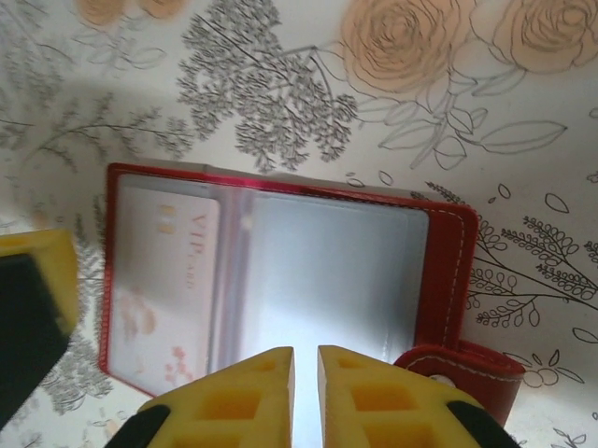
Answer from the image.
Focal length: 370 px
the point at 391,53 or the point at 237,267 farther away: point at 237,267
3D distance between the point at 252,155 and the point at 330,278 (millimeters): 55
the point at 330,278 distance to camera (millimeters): 126
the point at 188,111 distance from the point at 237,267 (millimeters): 69
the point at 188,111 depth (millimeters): 153
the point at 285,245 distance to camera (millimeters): 131
